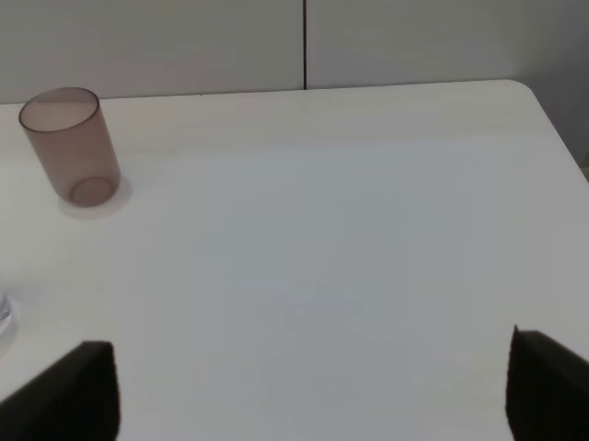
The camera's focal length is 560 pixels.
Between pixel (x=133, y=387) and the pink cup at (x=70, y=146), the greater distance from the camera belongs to the pink cup at (x=70, y=146).
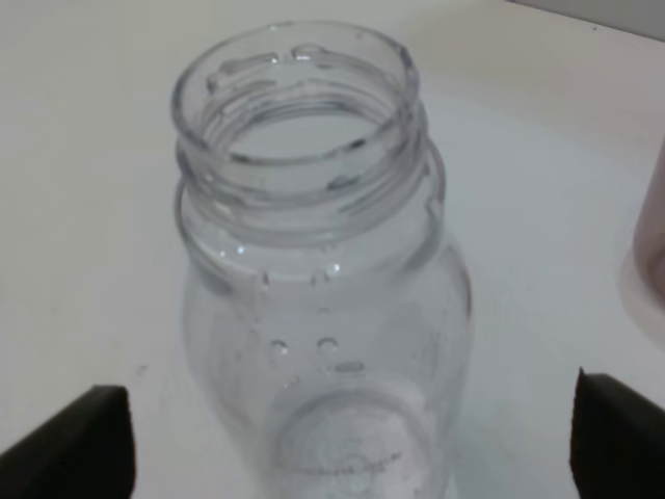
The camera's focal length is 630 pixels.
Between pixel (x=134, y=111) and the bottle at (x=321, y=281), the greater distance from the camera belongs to pixel (x=134, y=111).
